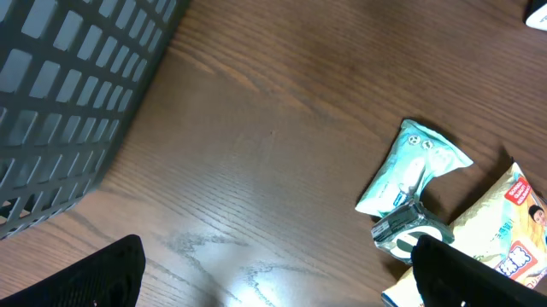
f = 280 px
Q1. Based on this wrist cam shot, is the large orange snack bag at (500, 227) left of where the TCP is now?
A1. No

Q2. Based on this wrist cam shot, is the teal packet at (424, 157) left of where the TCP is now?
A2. No

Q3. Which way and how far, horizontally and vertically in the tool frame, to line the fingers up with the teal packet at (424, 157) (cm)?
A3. Right by 16.8 cm, down by 6.7 cm

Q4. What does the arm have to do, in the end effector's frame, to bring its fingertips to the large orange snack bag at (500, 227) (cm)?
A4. Right by 23.8 cm, down by 12.4 cm, forward by 15.6 cm

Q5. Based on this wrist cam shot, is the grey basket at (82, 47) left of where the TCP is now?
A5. Yes

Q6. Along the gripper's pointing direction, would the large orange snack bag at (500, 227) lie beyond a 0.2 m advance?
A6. No

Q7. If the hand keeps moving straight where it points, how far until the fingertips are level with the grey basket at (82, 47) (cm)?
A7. 13.4 cm

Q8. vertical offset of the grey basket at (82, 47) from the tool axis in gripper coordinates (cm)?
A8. Up by 5.5 cm

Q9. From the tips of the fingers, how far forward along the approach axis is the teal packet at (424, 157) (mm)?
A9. 207 mm

